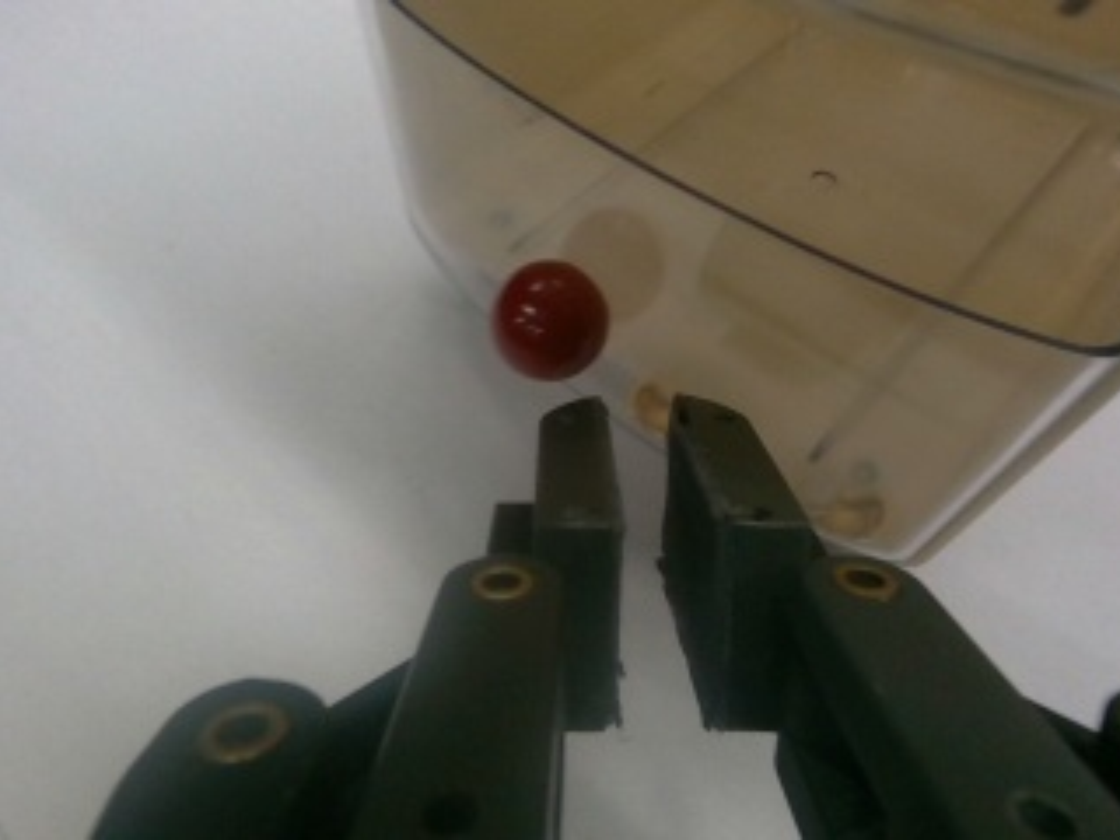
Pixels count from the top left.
The true width of the red ball at <551, 316> is 16 mm.
The red ball at <551, 316> sits 104 mm from the camera.
